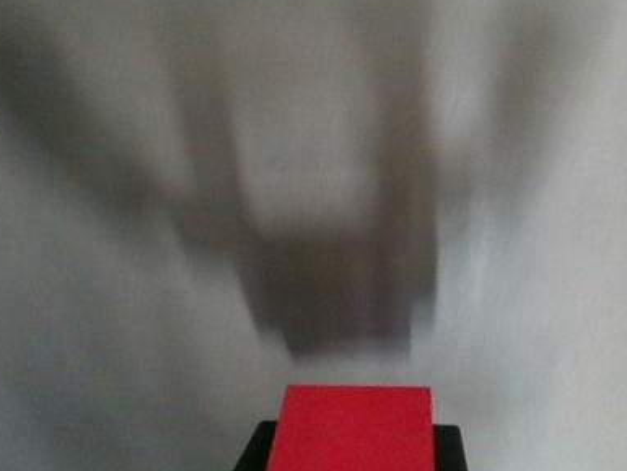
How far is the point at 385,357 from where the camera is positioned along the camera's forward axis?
0.610 ft

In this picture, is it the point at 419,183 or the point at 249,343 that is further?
the point at 249,343

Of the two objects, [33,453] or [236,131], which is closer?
[236,131]

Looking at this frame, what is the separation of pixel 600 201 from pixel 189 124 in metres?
0.10

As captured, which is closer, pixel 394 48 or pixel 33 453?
pixel 394 48

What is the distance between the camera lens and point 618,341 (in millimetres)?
173

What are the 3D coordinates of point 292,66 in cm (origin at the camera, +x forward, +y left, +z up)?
(13.7, 0.4, 3.6)

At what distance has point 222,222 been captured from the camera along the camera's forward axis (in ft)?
0.53

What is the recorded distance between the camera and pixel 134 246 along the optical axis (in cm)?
16.8

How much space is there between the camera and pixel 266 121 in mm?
145

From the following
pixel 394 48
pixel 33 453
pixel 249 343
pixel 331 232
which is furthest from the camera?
pixel 33 453

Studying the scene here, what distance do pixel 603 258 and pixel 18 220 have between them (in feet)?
0.49

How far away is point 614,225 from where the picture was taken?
150 mm

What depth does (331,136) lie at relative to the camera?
14.6 centimetres

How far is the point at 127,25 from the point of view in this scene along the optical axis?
0.448 ft

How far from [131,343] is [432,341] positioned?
0.09m

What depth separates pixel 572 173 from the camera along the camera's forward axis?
5.63 inches

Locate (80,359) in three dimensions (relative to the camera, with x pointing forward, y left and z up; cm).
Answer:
(19.5, 6.8, -3.7)

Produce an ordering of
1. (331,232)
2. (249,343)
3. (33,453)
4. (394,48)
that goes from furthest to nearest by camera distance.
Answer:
1. (33,453)
2. (249,343)
3. (331,232)
4. (394,48)

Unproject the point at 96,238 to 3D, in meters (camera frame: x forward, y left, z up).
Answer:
(0.166, 0.054, -0.001)

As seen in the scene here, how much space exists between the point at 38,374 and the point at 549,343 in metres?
0.15

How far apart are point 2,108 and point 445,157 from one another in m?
0.10

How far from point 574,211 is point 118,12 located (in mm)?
112
